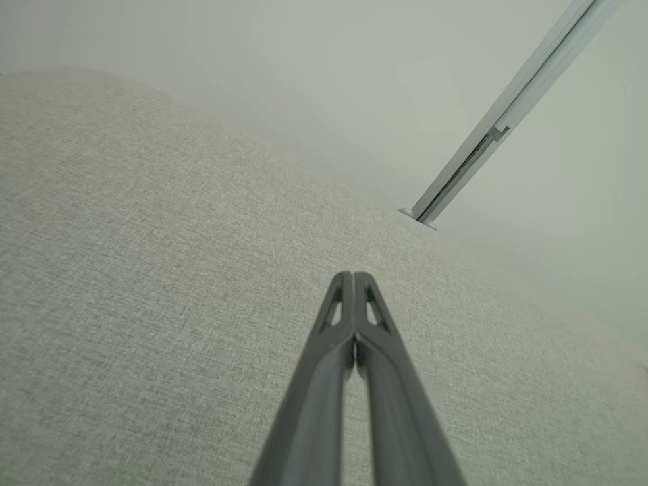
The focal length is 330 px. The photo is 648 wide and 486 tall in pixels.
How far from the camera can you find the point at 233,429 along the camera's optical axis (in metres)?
0.164

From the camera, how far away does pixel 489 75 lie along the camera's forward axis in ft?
2.000

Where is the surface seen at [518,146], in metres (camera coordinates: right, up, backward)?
(0.414, 0.208, -0.666)

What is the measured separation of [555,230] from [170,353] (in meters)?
0.877

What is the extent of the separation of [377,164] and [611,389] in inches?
22.82

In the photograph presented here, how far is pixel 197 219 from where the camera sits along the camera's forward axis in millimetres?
257

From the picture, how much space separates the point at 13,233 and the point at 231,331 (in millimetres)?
130

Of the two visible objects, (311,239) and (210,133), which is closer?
(311,239)

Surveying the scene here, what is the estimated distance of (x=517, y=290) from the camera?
432 mm

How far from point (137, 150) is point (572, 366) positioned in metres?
0.504

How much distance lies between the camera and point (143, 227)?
23.0 centimetres

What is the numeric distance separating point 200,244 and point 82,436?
0.418 ft

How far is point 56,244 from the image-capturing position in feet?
0.649

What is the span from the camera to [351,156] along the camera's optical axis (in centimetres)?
74.2

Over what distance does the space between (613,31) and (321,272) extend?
705 millimetres

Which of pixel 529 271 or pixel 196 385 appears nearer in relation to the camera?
pixel 196 385

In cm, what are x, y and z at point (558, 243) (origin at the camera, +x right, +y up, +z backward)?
(59.6, 0.1, -77.2)

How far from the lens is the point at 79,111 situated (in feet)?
1.001

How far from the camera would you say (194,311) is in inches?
7.89

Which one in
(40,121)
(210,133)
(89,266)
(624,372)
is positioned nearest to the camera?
(89,266)

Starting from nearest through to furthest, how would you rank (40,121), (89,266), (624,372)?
1. (89,266)
2. (40,121)
3. (624,372)

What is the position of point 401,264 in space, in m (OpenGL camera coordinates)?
(0.081, -0.022, -0.336)

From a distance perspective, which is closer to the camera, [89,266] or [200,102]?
[89,266]
